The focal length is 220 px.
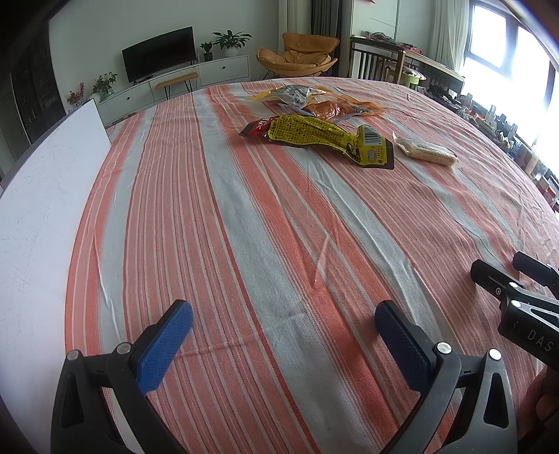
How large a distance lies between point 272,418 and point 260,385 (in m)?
0.019

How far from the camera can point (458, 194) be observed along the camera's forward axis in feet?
0.571

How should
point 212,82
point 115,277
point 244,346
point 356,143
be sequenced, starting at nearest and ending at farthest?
point 244,346, point 115,277, point 356,143, point 212,82

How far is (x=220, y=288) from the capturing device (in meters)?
0.120

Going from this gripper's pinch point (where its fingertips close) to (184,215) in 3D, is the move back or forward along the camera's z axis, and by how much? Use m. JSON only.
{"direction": "forward", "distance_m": 0.024}

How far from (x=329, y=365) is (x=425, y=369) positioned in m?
0.051

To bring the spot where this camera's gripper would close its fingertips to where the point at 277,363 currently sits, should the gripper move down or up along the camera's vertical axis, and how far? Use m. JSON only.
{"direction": "down", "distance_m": 0.027}

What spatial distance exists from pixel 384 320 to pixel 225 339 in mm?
83

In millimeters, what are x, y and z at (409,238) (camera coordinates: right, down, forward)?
(95, -1, 142)

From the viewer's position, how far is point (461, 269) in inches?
4.86

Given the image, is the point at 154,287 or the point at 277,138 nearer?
the point at 154,287

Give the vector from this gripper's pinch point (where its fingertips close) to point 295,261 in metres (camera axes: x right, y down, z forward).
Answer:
(0.008, -0.022, 0.001)

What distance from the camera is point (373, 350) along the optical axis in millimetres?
97

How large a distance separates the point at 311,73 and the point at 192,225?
1873mm

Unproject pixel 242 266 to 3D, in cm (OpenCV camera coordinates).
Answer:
(-2.4, 1.6, 12.9)

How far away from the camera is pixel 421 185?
17.8cm

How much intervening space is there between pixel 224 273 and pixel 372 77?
2.409 m

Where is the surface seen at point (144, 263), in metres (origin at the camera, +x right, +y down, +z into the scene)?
(-0.097, 0.017, 0.129)

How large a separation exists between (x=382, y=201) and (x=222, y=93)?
14.67 inches

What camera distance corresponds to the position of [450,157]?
0.198 metres

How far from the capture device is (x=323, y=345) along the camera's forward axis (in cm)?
10.1

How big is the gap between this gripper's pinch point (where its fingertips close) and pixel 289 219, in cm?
5.4

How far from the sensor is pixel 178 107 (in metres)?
0.321

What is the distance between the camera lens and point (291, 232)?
144mm

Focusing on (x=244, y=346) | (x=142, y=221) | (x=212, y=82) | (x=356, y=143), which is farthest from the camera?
(x=212, y=82)

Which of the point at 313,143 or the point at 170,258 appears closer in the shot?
the point at 170,258

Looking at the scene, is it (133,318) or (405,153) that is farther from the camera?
(405,153)
